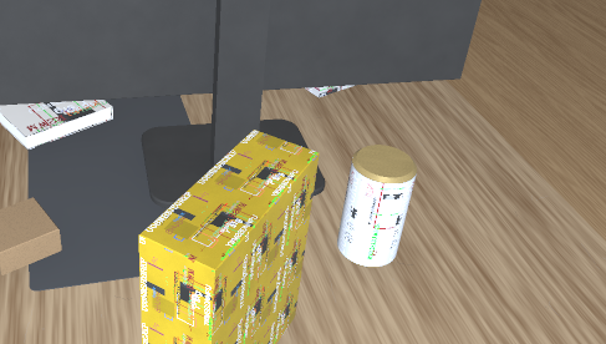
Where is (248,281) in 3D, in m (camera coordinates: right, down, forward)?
(-0.042, 0.082, 0.512)

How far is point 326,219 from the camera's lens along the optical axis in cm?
81.2

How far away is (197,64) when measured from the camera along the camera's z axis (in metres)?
0.78

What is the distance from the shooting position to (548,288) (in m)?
0.77

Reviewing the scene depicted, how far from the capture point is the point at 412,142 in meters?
0.97

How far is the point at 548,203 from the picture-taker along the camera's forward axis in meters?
0.89

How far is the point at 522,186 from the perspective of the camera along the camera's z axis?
3.001 feet

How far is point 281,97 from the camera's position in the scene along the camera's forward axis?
1036mm

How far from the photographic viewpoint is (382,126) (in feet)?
3.28

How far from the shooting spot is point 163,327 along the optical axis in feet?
1.65
